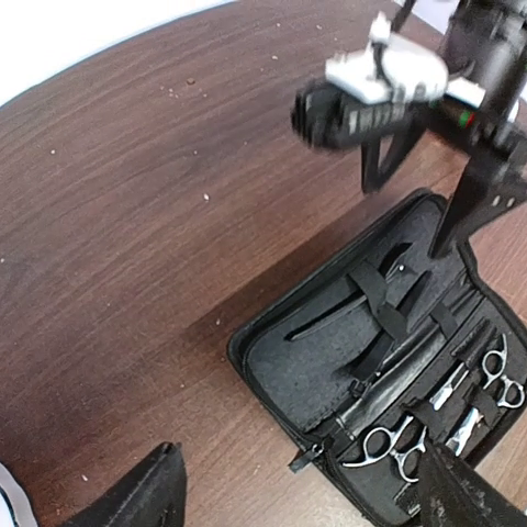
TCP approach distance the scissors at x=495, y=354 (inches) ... 6.8
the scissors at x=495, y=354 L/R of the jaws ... right
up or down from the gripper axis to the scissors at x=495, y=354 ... down
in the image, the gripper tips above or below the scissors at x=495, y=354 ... below
